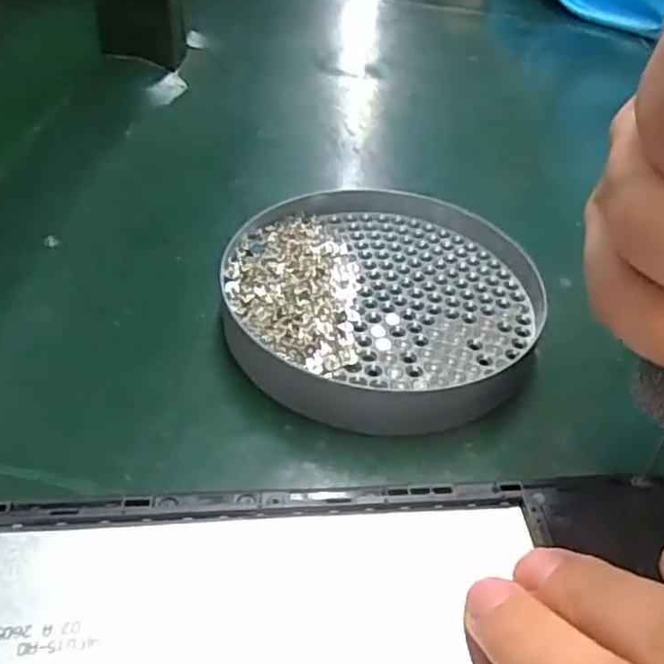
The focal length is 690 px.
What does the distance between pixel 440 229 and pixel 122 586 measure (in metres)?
0.187

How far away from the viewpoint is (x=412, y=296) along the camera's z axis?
0.252 meters

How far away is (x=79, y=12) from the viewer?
0.564 m

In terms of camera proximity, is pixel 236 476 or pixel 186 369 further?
pixel 186 369

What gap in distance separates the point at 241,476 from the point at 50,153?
193 mm

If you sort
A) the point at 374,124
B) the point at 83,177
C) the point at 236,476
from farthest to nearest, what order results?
the point at 374,124 > the point at 83,177 > the point at 236,476

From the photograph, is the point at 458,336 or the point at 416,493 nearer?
the point at 416,493

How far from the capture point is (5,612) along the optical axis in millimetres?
143

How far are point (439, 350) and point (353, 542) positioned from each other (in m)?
0.084

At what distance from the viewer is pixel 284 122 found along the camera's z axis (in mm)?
372

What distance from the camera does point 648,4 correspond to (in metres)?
0.543

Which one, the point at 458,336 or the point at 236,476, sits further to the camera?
the point at 458,336

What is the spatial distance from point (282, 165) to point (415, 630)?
9.52 inches

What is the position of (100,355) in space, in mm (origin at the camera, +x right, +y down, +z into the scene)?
(-76, 7, 234)

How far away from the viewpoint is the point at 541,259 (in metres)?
0.297

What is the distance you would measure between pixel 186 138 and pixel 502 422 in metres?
0.217

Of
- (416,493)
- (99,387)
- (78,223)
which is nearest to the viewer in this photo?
(416,493)

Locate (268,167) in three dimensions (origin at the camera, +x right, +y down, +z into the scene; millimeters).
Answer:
(-31, -81, 338)

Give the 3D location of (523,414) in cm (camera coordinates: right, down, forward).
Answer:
(6.4, 2.7, 22.7)

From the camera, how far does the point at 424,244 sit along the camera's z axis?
276mm

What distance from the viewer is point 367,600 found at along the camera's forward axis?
0.157m

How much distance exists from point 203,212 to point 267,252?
61 millimetres

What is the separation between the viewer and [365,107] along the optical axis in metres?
0.395
